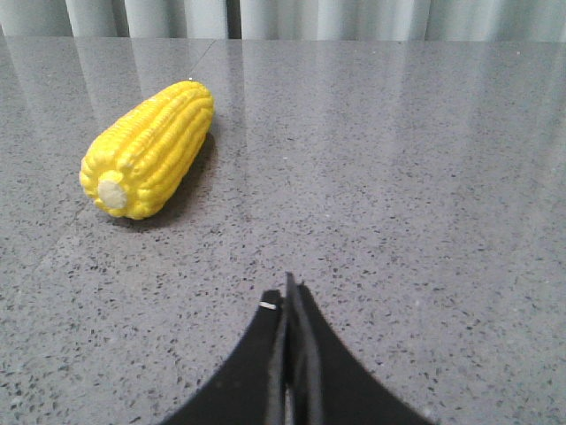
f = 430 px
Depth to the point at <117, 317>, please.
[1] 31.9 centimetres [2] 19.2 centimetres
[2] 19.2 centimetres
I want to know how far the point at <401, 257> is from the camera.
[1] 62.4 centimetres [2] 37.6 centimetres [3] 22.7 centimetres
[3] 22.7 centimetres
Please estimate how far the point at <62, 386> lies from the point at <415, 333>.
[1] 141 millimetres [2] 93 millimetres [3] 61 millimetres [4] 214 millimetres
[1] 141 millimetres
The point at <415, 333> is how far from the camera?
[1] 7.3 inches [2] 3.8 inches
[1] 7.3 inches
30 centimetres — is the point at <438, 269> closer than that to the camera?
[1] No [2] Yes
[2] Yes
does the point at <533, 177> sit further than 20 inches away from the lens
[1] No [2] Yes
[1] No
